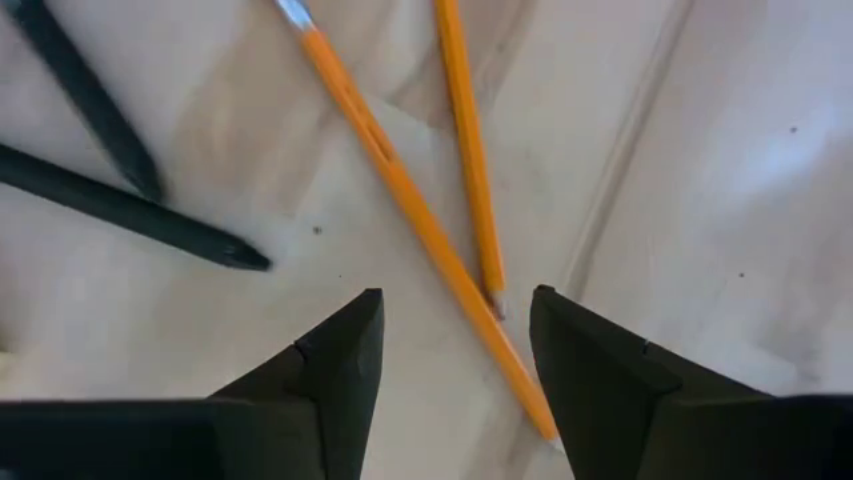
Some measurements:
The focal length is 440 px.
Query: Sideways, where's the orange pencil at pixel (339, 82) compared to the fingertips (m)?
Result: Left by 0.038 m
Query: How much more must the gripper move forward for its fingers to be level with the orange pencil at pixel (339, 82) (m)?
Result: 0.055 m
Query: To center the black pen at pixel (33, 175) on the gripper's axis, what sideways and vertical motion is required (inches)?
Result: Left by 4.6 in; up by 1.2 in
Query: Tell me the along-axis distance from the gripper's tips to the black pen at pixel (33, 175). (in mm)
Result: 21 mm
